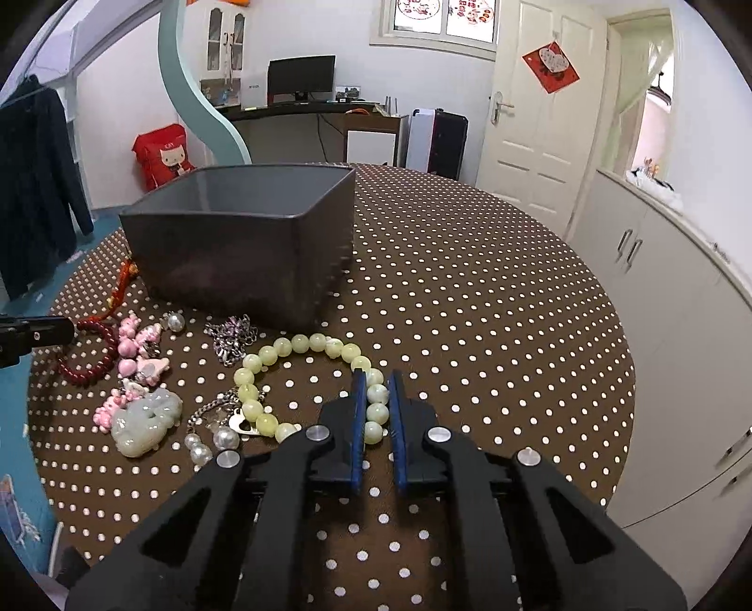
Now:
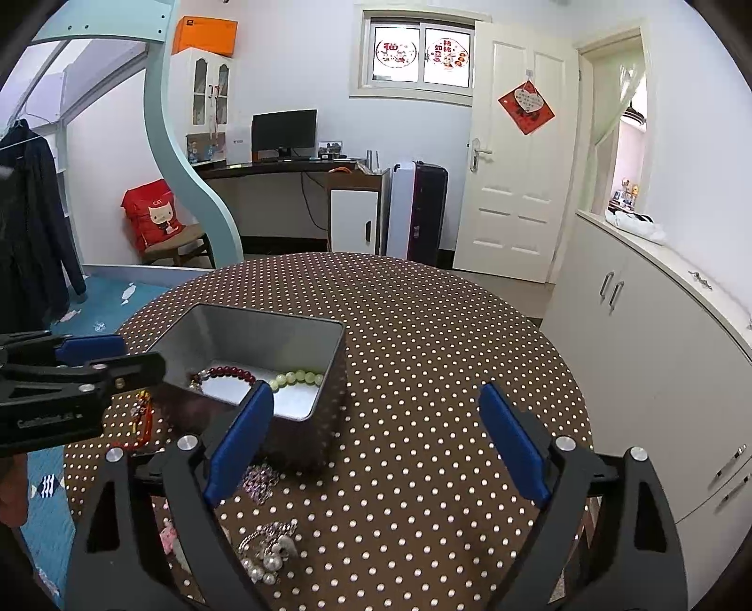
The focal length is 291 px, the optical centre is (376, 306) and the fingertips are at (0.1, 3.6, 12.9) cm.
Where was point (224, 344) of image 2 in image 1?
[222, 211]
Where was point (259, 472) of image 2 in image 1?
[233, 324]
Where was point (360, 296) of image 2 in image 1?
[369, 198]
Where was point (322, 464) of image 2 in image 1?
[313, 322]
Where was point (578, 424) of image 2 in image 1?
[609, 341]
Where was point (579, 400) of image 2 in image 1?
[612, 316]
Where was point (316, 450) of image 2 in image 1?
[308, 301]
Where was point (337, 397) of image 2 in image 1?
[338, 261]
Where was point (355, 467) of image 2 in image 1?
[354, 327]
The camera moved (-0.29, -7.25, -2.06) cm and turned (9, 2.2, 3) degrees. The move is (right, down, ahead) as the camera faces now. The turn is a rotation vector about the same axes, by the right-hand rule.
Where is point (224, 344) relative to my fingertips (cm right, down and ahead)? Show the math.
Match in image 1: (222, 211)
Lens distortion: too large to triangulate
Estimated depth ≈ 24.5 cm
Right of the camera ≈ -14.3 cm
Down from the camera ≈ 3.5 cm
From the fingertips = (right, down, depth) - fingertips = (-14.3, 3.5, 24.5) - (0.1, 3.6, 12.9) = (-14.4, -0.1, 11.6) cm
Is that point where the fingertips would close? no
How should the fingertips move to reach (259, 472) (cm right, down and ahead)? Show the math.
Match in image 1: (233, 324)
Lens distortion: too large to triangulate
Estimated depth ≈ 16.6 cm
Right of the camera ≈ -8.1 cm
Down from the camera ≈ 11.5 cm
From the fingertips = (right, down, depth) - fingertips = (-8.1, 11.5, 16.6) - (0.1, 3.6, 12.9) = (-8.2, 7.9, 3.7) cm
Is that point where the fingertips would close? no
